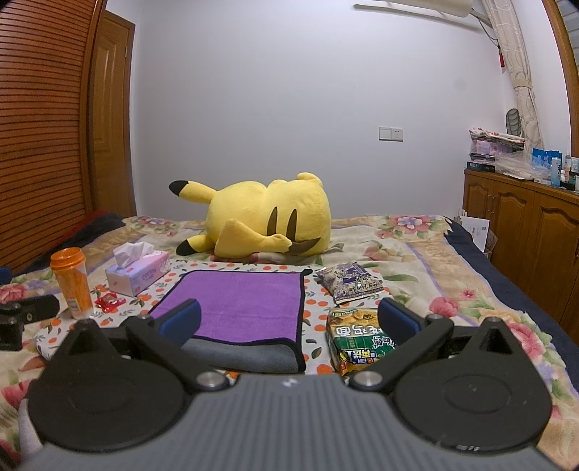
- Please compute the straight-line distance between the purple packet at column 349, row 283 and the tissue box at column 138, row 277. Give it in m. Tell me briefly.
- Somewhere around 0.462 metres.
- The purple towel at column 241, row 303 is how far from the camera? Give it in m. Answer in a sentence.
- The purple towel at column 241, row 303 sits about 0.509 metres away.
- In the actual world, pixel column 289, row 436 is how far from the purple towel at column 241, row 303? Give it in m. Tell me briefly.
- Just about 0.488 metres.
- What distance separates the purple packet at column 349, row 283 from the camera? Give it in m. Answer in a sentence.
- The camera is 0.537 metres from the purple packet at column 349, row 283.
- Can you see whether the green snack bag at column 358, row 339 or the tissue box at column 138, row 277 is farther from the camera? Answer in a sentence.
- I'd go with the tissue box.
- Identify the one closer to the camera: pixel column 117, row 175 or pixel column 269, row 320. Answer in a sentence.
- Pretty sure it's pixel column 269, row 320.
